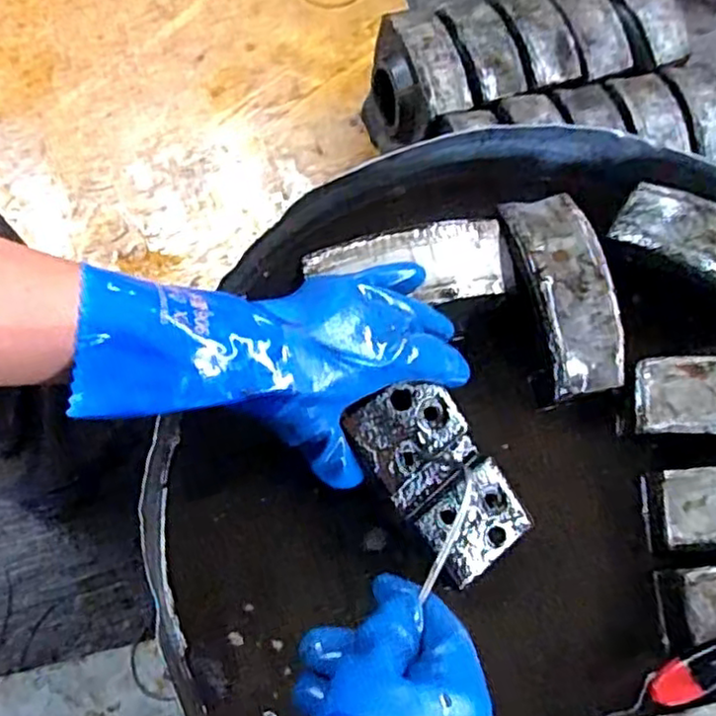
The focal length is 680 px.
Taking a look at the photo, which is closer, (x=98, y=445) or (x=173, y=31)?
(x=98, y=445)

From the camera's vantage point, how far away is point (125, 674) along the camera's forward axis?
0.716 m

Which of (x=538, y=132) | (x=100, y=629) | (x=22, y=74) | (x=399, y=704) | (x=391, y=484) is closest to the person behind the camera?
(x=399, y=704)

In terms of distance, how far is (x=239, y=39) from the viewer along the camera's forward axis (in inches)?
42.11

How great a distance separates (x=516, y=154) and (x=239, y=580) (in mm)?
399

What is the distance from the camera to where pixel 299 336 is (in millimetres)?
397

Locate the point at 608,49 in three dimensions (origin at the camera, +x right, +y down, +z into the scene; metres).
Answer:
(0.303, -0.370, 0.890)

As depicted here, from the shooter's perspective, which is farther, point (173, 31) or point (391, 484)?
point (173, 31)

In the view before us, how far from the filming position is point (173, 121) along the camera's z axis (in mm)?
1018

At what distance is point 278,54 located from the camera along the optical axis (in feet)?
3.499

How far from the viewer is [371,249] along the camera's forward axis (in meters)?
0.500

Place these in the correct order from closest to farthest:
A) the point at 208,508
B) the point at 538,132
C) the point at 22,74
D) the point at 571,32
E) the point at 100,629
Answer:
1. the point at 208,508
2. the point at 538,132
3. the point at 100,629
4. the point at 571,32
5. the point at 22,74

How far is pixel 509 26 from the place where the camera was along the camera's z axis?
0.882 meters

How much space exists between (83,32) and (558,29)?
2.196 ft

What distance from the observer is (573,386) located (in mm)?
513

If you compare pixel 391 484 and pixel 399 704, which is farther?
pixel 391 484

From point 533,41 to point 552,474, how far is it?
57.9 cm

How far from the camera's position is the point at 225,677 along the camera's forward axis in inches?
17.46

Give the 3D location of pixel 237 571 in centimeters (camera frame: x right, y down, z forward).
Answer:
(-8.9, 15.8, 47.9)

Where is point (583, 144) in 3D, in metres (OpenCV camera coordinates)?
(0.176, -0.165, 0.568)

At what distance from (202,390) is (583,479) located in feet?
1.098

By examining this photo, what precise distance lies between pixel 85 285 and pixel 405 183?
306 millimetres

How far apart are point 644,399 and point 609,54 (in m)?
0.558
